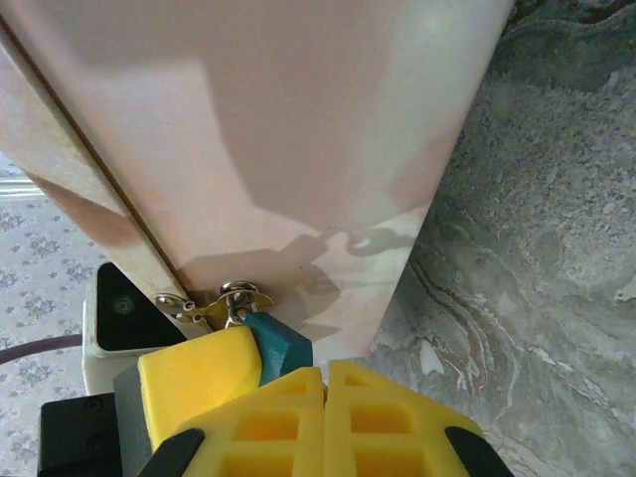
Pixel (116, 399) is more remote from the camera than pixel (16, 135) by 2.7 in.
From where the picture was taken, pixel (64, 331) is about 27.5 in away.
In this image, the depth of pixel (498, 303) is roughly 5.7 in.
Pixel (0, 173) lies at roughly 28.8 in from the camera.
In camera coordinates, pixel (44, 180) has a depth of 2.9 in.
